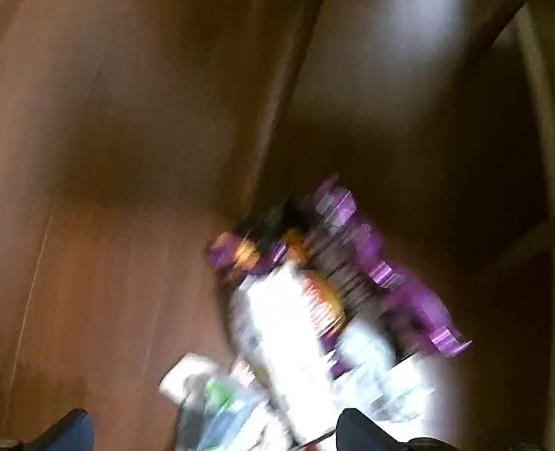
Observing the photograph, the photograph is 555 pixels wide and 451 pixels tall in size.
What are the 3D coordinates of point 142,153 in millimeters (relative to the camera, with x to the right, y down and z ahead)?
(-149, -84, 519)

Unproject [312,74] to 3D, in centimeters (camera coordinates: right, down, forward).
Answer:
(4.8, -19.4, 59.2)

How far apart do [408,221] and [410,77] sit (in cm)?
21.3

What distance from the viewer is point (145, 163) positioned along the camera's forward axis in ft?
1.69

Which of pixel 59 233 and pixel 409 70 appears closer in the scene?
pixel 59 233

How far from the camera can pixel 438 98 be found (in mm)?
616

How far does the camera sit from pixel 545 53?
2.224 feet

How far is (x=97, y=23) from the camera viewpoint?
571 mm

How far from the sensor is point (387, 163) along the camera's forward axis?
56.9cm

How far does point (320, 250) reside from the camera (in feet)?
1.58

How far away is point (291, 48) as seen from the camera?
29.2 cm

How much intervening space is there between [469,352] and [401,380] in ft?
0.38

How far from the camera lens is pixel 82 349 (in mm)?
440

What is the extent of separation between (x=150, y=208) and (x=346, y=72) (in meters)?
0.31

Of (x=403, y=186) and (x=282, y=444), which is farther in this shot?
(x=403, y=186)

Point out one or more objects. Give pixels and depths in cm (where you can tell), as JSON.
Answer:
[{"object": "purple wrapper", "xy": [385, 274]}, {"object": "white carton", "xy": [284, 338], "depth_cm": 42.2}]

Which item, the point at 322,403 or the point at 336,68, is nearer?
the point at 322,403
